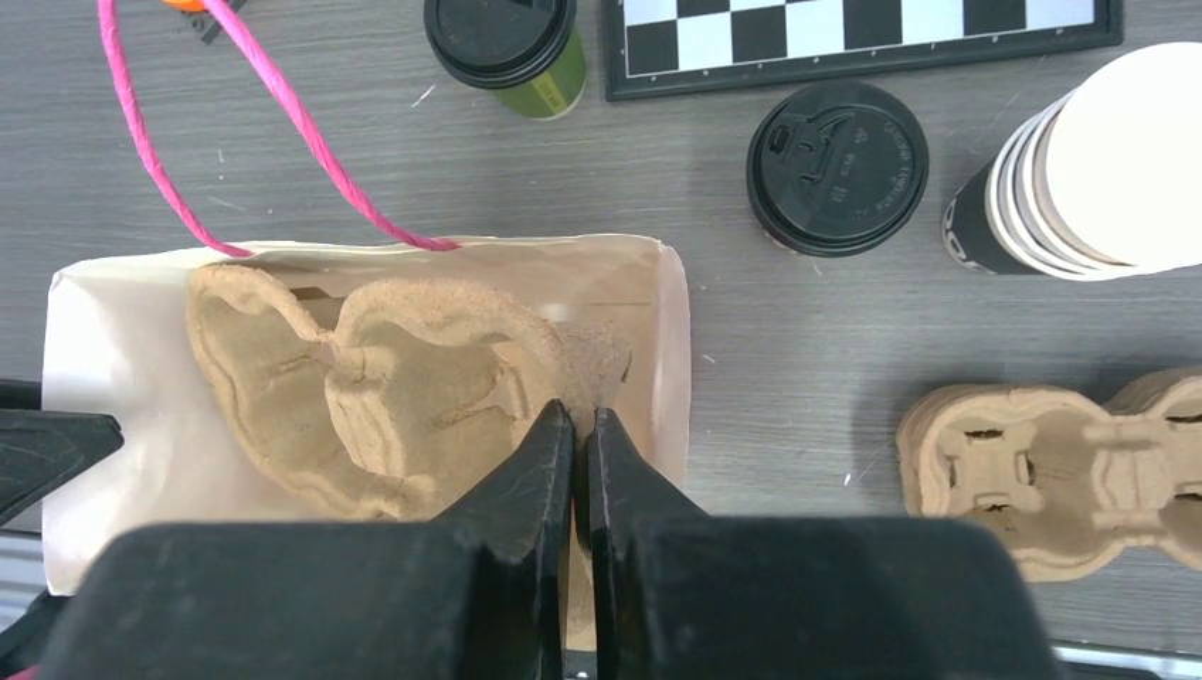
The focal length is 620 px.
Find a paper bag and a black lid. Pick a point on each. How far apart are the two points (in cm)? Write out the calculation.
Paper bag: pixel (182, 475), depth ≈ 23.5 cm
Black lid: pixel (837, 156), depth ≈ 30.8 cm
Gap in the image plane ≈ 31.8 cm
Depth gap = 30.8 - 23.5 = 7.3 cm
Total distance = sqrt(gap in the image plane^2 + depth gap^2) = sqrt(31.8^2 + 7.3^2) = 32.6 cm
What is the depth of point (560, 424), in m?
0.130
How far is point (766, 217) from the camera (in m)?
0.321
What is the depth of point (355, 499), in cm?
22.2
